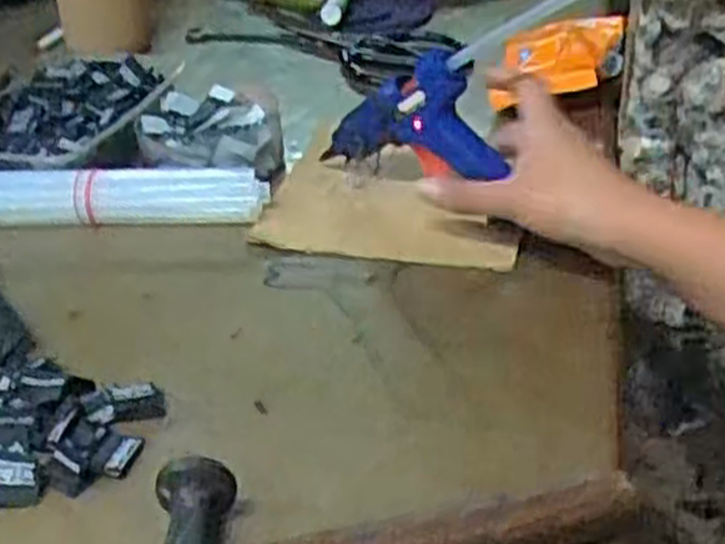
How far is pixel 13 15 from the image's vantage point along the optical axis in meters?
0.978

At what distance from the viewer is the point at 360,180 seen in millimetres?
626

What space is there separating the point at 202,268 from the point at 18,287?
10.8cm

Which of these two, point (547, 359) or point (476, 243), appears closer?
point (547, 359)

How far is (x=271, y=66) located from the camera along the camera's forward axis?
87.0cm

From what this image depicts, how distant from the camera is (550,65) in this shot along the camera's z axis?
678mm

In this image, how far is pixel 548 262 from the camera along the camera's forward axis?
537 mm

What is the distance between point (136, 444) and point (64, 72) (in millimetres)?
412

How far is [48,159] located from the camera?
62.5cm

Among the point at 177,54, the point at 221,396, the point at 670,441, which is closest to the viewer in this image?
the point at 221,396

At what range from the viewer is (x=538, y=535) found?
366mm

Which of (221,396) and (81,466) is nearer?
(81,466)

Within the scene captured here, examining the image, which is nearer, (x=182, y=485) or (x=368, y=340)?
(x=182, y=485)

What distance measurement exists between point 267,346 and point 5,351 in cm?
14.1

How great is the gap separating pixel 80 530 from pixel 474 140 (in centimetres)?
31.9

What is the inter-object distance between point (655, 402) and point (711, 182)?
16.0cm

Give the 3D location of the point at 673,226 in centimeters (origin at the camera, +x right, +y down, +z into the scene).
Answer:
(14.6, -2.1, 45.6)

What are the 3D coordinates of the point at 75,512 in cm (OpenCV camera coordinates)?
(-12.4, 10.4, 41.0)

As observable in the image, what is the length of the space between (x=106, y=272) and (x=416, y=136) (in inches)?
8.18

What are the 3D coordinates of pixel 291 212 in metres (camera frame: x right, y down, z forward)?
(-0.046, -0.038, 0.616)

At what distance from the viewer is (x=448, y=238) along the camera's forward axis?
22.63 inches

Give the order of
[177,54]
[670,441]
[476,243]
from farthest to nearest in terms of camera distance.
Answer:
[177,54] → [670,441] → [476,243]

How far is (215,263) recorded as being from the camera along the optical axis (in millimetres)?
577
